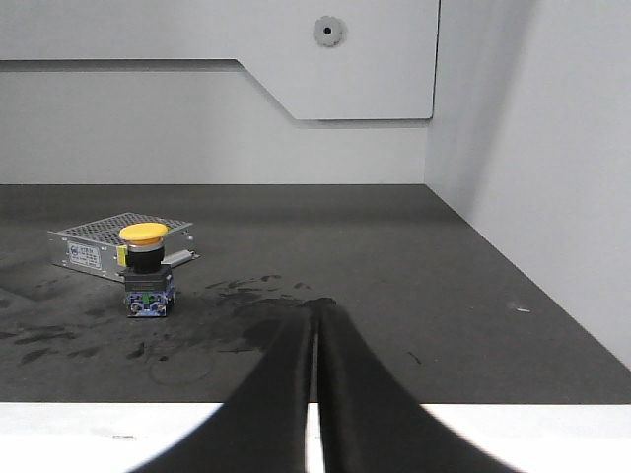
**vertically in the picture, does the dark stain go down or up to reach the yellow-capped push-button?**
Up

**The gripper won't move. Which way, right or left in this image, does the dark stain have to travel to get in line with it?**
Right

**Picture the camera frozen in place: which way must the yellow-capped push-button move to reach the horizontal centre of the image?**
Right

